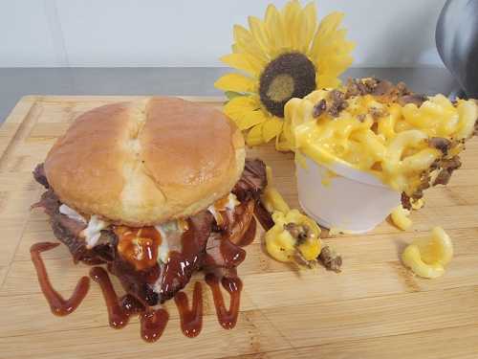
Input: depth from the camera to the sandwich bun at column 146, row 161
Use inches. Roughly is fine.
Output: ~12 inches
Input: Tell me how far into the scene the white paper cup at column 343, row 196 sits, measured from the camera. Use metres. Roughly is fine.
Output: ~0.34 metres
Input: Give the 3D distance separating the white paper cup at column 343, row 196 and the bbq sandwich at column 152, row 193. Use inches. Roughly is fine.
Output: ~5 inches
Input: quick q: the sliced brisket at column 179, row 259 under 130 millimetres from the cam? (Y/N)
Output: N
